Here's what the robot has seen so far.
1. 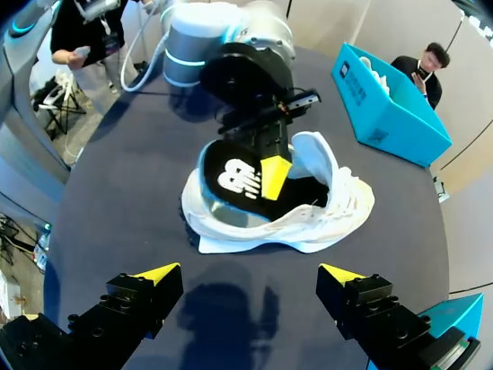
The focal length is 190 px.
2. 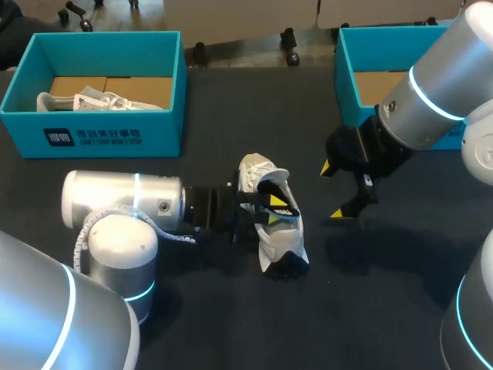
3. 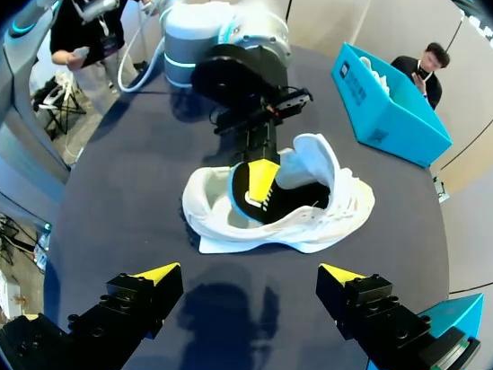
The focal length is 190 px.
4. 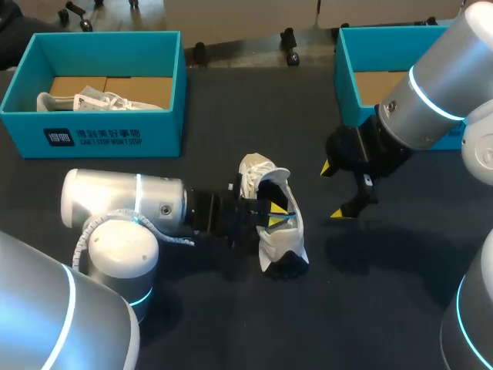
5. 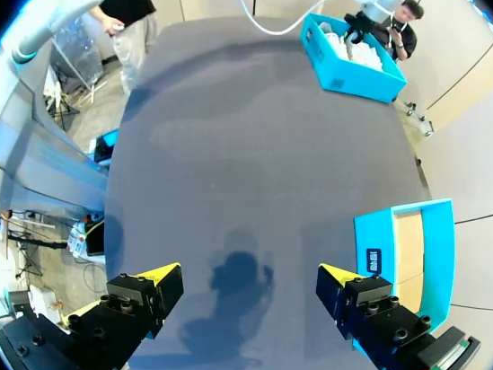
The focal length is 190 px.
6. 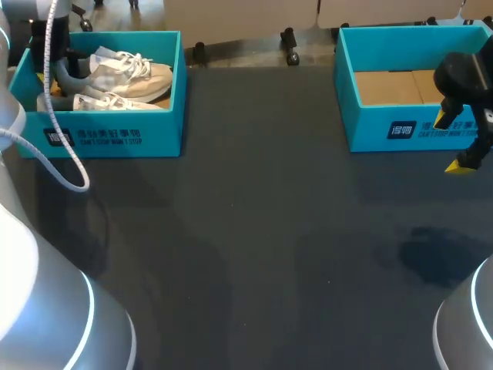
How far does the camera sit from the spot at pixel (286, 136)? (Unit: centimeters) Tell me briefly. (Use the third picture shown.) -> It's 36.7 cm away.
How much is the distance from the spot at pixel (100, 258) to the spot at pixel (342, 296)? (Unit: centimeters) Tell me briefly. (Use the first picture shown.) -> I'd say 33.0 cm.
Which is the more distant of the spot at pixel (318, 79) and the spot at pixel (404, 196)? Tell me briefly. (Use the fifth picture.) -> That would be the spot at pixel (318, 79).
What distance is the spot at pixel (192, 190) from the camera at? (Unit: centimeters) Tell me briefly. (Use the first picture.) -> Approximately 17.6 cm.
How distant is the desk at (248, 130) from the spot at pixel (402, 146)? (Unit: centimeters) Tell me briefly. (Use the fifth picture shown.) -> approx 53.3 cm
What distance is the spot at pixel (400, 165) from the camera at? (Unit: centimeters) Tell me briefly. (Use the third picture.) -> Its depth is about 37.7 cm.
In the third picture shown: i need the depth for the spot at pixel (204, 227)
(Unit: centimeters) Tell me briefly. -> 18.8 cm, roughly.
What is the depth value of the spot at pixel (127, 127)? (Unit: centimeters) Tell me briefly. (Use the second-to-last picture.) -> I'd estimate 47.2 cm.
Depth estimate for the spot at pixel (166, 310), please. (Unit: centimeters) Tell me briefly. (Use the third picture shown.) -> It's 7.5 cm away.
